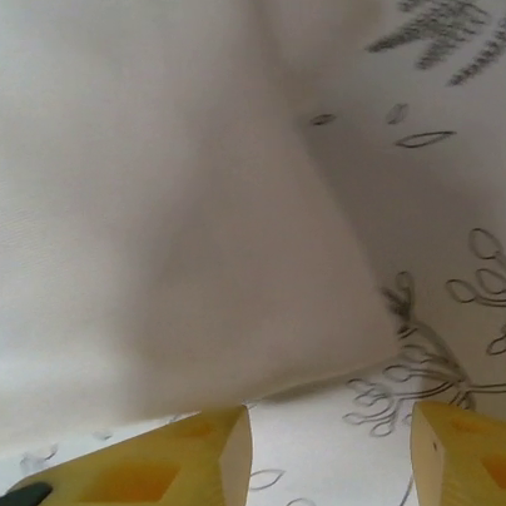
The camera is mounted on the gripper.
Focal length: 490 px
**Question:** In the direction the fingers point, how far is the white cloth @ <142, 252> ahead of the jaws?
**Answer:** Estimated 15mm.

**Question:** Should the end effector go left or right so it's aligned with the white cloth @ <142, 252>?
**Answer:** Left, judging by the image.

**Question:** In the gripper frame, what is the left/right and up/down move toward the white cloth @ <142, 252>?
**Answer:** It's 37mm left and 29mm up.

